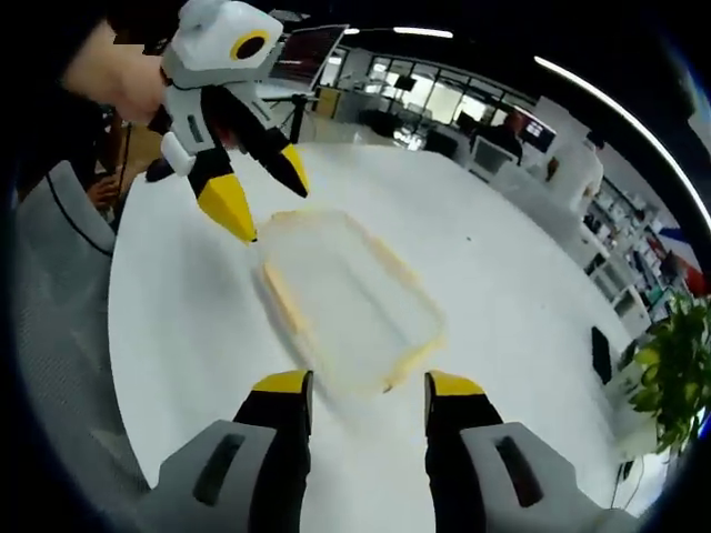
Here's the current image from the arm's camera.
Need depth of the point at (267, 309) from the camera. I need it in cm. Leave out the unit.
21.9
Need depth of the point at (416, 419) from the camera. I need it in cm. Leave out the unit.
17.9
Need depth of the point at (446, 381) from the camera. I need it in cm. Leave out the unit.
9.1
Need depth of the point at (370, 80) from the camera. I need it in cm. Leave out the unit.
407.4
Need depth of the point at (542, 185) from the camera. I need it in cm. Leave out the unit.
77.2
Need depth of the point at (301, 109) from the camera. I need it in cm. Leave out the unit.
66.3
